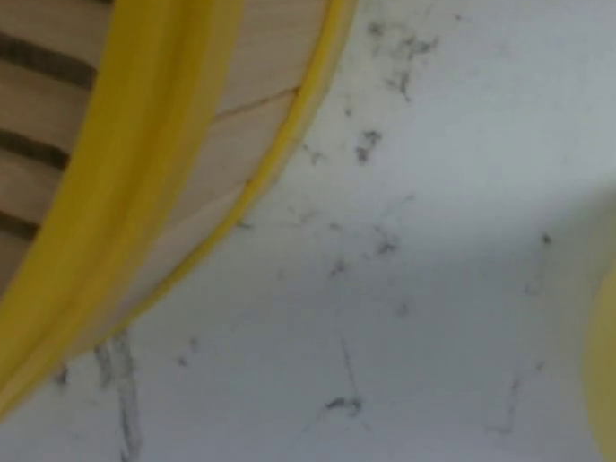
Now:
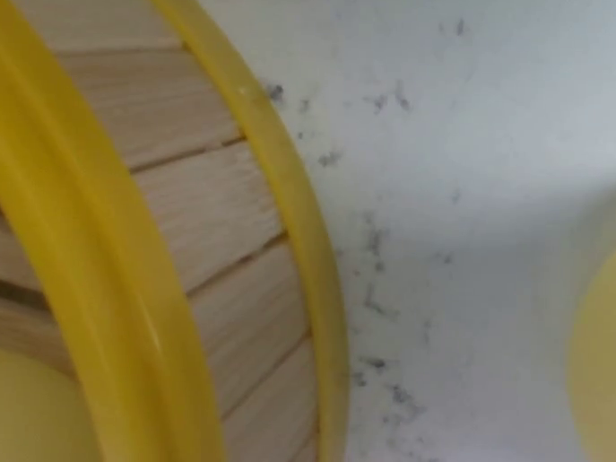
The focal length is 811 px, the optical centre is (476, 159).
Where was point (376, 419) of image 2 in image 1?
out of view
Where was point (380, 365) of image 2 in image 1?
out of view
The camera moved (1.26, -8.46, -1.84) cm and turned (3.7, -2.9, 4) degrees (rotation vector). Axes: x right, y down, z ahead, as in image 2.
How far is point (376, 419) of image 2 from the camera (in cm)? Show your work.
Same point in image 1: out of view, so can't triangulate
Depth by eye ≈ 16.0 cm
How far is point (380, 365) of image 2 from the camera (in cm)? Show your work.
Same point in image 1: out of view, so can't triangulate
Depth by eye ≈ 15.8 cm
